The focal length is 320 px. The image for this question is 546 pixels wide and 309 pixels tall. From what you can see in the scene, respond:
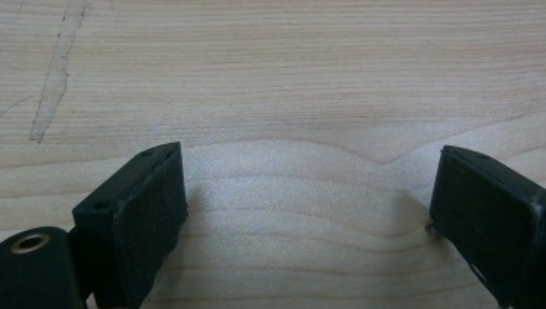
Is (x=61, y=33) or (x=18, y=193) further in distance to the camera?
(x=61, y=33)

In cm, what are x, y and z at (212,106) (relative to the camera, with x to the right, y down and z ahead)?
(-2.2, -1.8, 11.7)

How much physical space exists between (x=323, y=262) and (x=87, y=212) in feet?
0.20

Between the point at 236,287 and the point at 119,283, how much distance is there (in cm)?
3.5

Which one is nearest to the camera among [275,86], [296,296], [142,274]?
[142,274]

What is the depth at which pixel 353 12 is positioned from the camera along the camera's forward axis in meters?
0.14

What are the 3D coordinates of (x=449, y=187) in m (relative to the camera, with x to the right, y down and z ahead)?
(0.044, 0.008, 0.078)

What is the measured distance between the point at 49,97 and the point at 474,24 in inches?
6.95

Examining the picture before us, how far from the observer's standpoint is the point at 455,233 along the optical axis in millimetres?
80

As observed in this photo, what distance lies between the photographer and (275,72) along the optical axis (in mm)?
124

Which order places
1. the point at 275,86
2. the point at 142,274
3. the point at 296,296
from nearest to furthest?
the point at 142,274 → the point at 296,296 → the point at 275,86

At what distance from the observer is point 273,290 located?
0.09 meters

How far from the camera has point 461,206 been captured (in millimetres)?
74

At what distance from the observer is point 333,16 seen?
0.453 ft

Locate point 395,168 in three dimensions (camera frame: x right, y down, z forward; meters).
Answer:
(0.041, 0.005, 0.106)

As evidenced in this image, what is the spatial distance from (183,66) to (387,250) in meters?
0.10

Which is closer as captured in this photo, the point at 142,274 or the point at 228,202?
the point at 142,274

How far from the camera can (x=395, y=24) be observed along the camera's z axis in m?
0.14

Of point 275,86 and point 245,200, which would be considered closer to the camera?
point 245,200

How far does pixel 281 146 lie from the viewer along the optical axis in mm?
110

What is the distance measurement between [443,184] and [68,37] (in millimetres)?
151

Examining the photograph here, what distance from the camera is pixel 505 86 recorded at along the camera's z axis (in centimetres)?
12.1

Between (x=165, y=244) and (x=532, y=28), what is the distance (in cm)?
16.8
